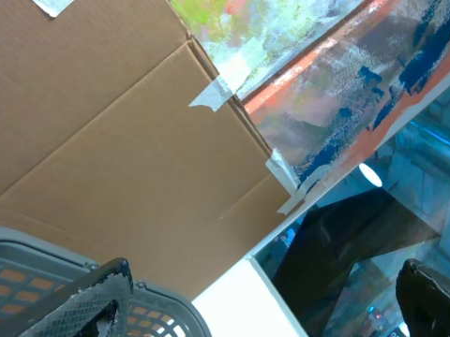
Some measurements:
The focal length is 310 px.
How far are you from the grey basket seen at (15, 267)? Measure from the fingertips. [millimeters] A rough figure will do.
Answer:
405
